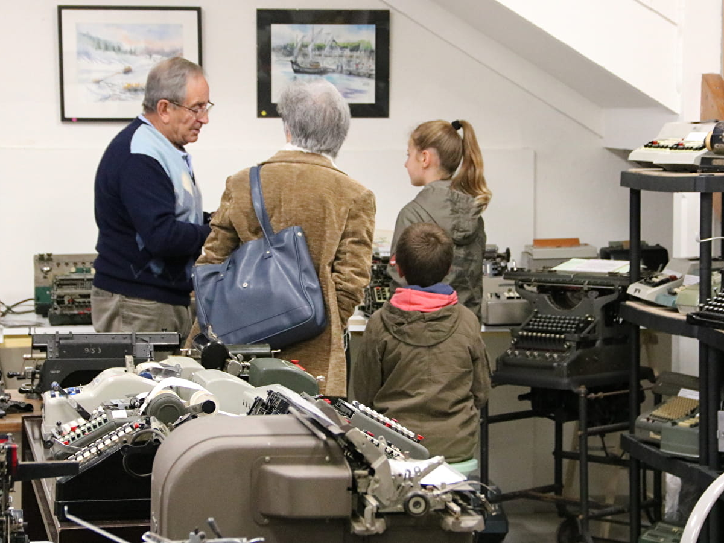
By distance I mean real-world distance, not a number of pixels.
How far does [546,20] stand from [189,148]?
178cm

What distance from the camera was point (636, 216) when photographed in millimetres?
4015

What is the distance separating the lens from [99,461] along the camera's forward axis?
218cm

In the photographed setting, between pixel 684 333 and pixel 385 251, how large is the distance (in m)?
1.80

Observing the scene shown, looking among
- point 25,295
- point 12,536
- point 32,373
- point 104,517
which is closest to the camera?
point 12,536

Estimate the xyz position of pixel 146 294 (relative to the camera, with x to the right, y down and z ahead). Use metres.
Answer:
(-0.73, 0.08, 3.80)

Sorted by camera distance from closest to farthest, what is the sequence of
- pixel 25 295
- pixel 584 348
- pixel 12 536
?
pixel 12 536
pixel 584 348
pixel 25 295

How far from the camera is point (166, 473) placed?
168 cm

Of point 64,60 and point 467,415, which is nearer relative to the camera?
point 467,415

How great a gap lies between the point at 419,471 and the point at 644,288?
246 cm

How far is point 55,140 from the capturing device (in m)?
5.29

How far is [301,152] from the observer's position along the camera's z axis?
3.46m

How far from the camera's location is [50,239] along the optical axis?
5.24m

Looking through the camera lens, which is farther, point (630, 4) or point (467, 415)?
point (630, 4)

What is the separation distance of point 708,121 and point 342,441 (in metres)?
2.74

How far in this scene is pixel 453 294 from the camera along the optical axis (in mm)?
3627

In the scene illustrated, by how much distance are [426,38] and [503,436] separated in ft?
6.50

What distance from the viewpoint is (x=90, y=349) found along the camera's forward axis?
9.63 ft

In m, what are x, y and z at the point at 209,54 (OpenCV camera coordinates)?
(-0.74, -1.04, 5.42)

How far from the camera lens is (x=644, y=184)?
3.82m

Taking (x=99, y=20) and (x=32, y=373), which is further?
(x=99, y=20)

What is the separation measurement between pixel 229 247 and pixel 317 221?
0.31 m

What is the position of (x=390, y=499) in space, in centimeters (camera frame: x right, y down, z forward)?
(4, 33, 164)
